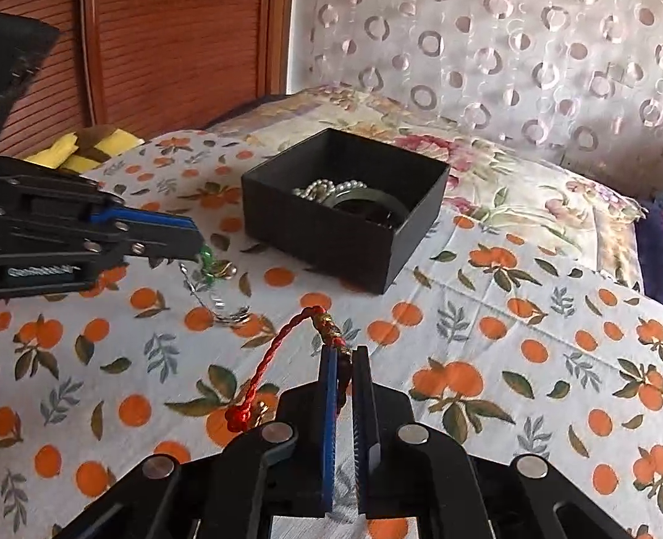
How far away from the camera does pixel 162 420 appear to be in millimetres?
185

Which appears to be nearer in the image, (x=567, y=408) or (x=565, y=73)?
(x=567, y=408)

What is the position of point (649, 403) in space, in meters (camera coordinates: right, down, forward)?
(0.234, 0.101, 0.194)

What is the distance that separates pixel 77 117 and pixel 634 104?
7.579ft

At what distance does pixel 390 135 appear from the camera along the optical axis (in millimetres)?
1210

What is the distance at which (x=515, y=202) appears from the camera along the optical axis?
3.095ft

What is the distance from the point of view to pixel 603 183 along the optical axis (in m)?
1.66

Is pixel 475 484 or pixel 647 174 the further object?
pixel 647 174

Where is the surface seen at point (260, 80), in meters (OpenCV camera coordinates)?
(-0.275, -0.717, 1.309)

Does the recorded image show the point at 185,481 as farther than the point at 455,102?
No

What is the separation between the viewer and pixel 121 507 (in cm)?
5.4

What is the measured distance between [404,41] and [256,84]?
1.02 metres

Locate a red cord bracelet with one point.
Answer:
(278, 361)

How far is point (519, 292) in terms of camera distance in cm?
27.9

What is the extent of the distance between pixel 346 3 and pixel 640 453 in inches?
92.13

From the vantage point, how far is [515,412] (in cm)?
19.9

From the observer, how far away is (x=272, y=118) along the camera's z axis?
110.0 cm

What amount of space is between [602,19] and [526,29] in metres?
0.42
